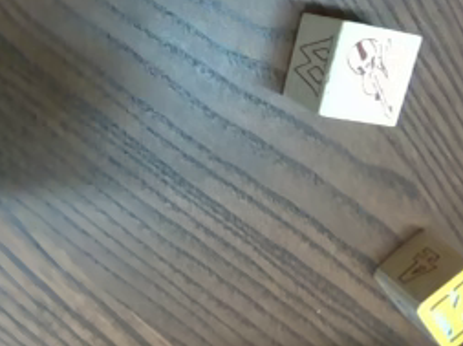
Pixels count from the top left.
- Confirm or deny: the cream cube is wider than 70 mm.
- nope
